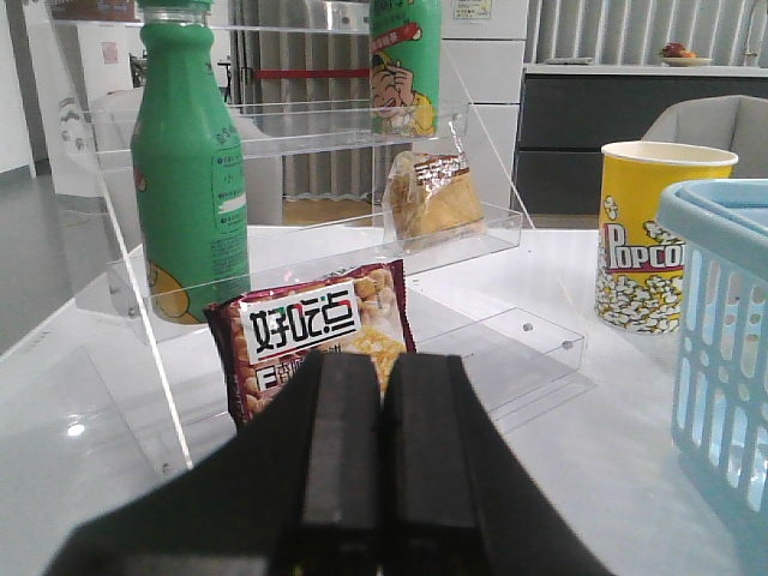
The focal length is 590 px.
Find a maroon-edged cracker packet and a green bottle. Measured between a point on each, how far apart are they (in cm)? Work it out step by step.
Maroon-edged cracker packet: at (318, 330), depth ≈ 37.4 cm
Green bottle: at (186, 180), depth ≈ 34.9 cm
Offset in the image plane ≈ 11.8 cm
Depth offset = 37.4 - 34.9 = 2.5 cm
Straight-line distance = sqrt(offset in the image plane^2 + depth offset^2) = sqrt(11.8^2 + 2.5^2) = 12.1 cm
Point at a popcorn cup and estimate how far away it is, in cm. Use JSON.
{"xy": [648, 234], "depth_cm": 55.7}
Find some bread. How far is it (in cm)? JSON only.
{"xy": [435, 198], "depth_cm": 49.5}
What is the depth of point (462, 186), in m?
0.509
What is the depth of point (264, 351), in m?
0.352
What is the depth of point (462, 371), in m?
0.109
